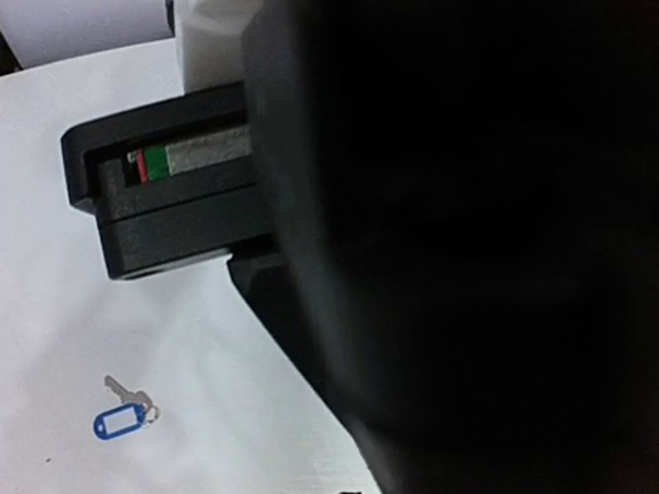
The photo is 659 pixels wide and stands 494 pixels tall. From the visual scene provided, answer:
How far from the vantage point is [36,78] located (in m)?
0.643

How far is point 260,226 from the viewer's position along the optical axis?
84 mm

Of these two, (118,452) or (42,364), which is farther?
(42,364)

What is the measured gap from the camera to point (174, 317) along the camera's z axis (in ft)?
1.373

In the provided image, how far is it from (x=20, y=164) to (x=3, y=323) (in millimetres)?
215

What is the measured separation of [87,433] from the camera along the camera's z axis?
373 millimetres

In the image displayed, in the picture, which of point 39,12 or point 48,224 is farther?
point 39,12

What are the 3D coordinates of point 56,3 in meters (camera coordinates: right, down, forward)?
(-0.414, -0.356, 0.631)

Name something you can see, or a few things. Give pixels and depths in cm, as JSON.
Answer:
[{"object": "blue-tagged key", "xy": [123, 420], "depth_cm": 37.6}]

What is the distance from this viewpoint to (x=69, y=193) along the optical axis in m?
0.081

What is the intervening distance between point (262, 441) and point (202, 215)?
1.028ft

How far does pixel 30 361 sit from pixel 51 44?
536 millimetres

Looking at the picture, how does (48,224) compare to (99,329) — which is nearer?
(99,329)

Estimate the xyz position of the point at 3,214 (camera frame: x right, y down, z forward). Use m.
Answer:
(-0.379, -0.036, 0.513)

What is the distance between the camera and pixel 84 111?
1.900ft

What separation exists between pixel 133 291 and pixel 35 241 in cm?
15.3

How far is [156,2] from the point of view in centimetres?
64.3

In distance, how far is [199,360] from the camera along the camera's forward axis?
396mm
